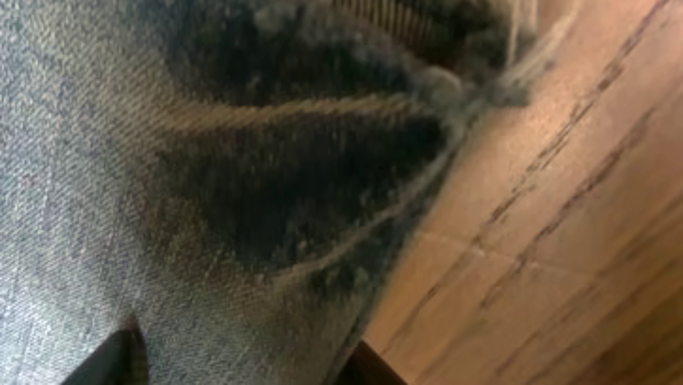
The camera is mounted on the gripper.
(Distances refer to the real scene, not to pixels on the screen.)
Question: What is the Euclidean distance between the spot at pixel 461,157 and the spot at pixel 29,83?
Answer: Somewhere around 5.2cm.

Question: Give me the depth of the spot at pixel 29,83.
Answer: Close to 6.8cm.

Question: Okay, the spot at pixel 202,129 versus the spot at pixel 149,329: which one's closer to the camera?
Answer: Looks like the spot at pixel 202,129.

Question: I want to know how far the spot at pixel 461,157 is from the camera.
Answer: I'd estimate 7.6cm.

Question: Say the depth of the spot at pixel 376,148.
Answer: It's roughly 7.1cm from the lens.

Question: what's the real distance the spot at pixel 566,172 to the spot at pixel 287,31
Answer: That's roughly 3.9cm.

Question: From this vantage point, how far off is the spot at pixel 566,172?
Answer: Roughly 7.9cm.

